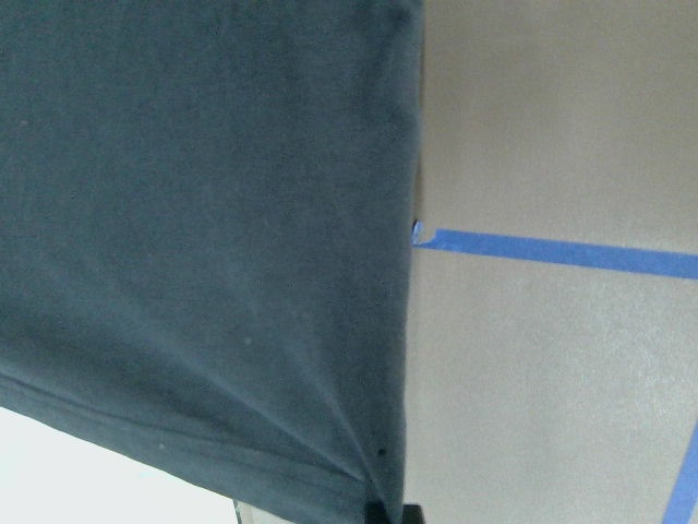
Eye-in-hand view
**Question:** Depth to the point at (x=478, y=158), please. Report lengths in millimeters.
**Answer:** The camera sees the point at (x=478, y=158) at a depth of 198mm.

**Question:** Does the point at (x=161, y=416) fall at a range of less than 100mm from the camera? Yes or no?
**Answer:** No

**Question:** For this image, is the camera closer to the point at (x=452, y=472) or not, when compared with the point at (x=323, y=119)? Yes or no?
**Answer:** No

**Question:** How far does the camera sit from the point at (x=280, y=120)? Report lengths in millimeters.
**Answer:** As far as I can tell, the point at (x=280, y=120) is 212mm from the camera.

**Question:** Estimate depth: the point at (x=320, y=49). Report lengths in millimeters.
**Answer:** The distance between the lens and the point at (x=320, y=49) is 198mm.

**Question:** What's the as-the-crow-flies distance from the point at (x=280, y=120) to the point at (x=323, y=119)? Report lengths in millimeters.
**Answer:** Measured in 3D, the distance from the point at (x=280, y=120) to the point at (x=323, y=119) is 19mm.

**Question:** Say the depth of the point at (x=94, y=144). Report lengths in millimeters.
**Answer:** The point at (x=94, y=144) has a depth from the camera of 249mm.

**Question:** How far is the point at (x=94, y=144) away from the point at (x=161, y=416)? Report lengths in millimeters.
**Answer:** The vector from the point at (x=94, y=144) to the point at (x=161, y=416) has a length of 140mm.

